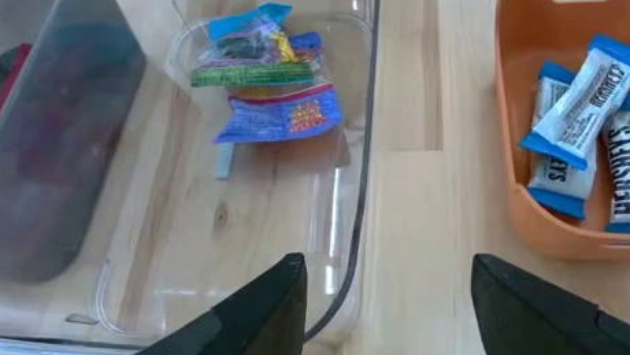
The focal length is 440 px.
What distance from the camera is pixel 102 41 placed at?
27.7cm

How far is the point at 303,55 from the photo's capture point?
295mm

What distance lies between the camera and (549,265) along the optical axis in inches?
8.44

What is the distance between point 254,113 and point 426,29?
132 millimetres

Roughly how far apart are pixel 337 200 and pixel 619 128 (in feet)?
0.514

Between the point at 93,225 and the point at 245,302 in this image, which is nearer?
the point at 245,302

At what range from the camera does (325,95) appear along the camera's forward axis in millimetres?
271

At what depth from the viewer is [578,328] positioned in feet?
0.210

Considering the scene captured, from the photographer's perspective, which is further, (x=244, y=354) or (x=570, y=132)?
(x=570, y=132)

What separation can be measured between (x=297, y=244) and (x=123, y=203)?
113 millimetres

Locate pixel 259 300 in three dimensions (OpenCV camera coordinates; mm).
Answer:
(-10, 22, 79)

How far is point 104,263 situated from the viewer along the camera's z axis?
10.26 inches

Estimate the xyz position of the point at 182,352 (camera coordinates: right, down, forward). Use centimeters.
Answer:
(-1.8, 2.4, 6.1)

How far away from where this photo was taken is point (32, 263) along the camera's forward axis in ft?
0.784

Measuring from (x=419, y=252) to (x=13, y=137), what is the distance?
203 mm

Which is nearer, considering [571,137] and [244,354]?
[244,354]

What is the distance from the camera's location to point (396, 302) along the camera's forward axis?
22.1cm
